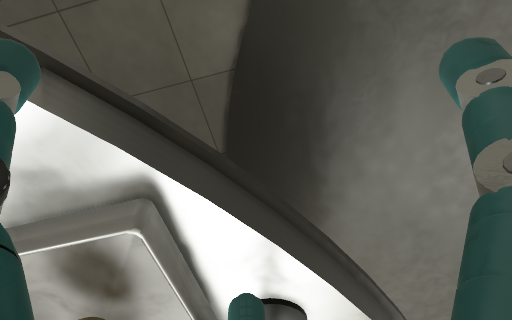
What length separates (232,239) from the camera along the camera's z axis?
38.0cm

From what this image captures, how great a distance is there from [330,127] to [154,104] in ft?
2.017

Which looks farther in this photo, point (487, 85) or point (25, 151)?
point (25, 151)

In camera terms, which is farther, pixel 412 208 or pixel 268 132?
pixel 412 208

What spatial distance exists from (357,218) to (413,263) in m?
0.430

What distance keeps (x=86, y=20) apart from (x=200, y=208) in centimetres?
95.0

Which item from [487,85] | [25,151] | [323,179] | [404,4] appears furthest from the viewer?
[323,179]

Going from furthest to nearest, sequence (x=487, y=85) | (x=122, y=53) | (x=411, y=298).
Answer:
(x=411, y=298), (x=122, y=53), (x=487, y=85)

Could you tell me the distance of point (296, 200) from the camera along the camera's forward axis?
145.0 centimetres

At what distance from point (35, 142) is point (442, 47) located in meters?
1.167

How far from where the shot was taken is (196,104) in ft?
3.988

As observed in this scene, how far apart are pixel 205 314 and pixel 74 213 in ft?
0.609

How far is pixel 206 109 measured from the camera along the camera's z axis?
1.227m

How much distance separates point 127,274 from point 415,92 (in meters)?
1.106

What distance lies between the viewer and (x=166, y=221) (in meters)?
0.363

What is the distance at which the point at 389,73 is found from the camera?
1159mm

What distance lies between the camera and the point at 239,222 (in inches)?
14.43

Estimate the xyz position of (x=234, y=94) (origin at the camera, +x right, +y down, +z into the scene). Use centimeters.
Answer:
(-7.1, -21.7, 118.6)

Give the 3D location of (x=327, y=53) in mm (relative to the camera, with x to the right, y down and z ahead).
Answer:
(224, -333, 1117)

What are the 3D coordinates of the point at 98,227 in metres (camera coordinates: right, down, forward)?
(-0.141, 0.060, 0.320)

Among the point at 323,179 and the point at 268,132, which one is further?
the point at 323,179

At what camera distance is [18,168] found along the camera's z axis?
12.70 inches

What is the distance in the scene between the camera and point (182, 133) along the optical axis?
37.3cm
